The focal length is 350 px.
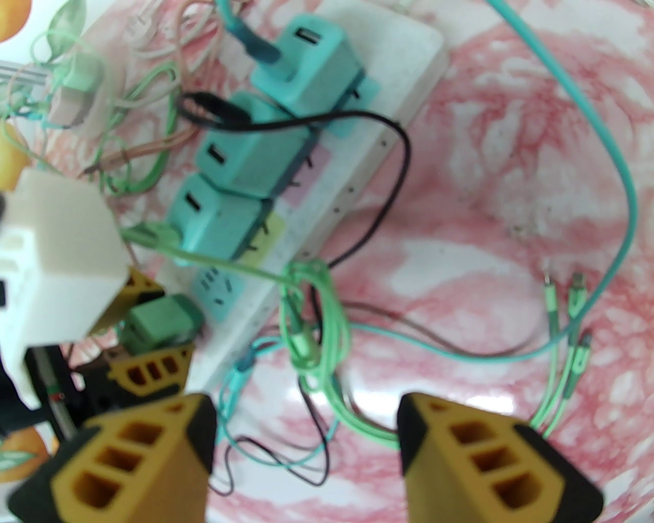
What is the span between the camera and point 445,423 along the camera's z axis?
0.068 meters

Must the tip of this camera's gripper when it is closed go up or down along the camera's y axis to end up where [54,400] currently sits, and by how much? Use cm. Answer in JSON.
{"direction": "down", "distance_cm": 1.9}

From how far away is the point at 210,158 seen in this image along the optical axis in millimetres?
137

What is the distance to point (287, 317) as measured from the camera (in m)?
0.176

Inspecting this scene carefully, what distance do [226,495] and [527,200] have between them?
338 millimetres

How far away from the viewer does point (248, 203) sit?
155mm

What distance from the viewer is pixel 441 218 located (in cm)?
16.5

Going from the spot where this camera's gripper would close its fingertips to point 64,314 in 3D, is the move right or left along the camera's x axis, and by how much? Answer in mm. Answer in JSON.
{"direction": "left", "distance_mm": 75}

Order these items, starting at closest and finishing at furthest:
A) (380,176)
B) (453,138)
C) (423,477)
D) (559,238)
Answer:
1. (423,477)
2. (559,238)
3. (453,138)
4. (380,176)

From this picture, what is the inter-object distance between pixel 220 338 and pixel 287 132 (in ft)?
0.415

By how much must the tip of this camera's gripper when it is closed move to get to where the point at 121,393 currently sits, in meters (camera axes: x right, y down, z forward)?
(-0.087, 0.017, 0.038)

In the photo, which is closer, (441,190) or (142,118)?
(441,190)

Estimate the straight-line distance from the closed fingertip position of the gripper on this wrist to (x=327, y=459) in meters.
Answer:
0.137

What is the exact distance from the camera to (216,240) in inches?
6.06

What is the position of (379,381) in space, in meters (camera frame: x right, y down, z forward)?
(0.042, 0.076, 0.183)

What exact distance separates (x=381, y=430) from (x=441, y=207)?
13.4cm

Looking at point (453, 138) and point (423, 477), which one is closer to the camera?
point (423, 477)

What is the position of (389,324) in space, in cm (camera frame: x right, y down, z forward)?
(4.6, 4.1, 18.0)

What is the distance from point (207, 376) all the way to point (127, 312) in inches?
2.86

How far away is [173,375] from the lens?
0.523ft

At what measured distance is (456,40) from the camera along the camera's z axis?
0.501 feet

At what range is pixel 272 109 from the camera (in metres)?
0.128

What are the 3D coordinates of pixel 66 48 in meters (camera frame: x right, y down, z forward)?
(-0.497, -0.414, 0.460)

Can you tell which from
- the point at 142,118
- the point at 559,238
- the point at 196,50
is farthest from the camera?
the point at 142,118

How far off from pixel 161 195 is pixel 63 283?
209mm

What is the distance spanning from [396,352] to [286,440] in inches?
4.26
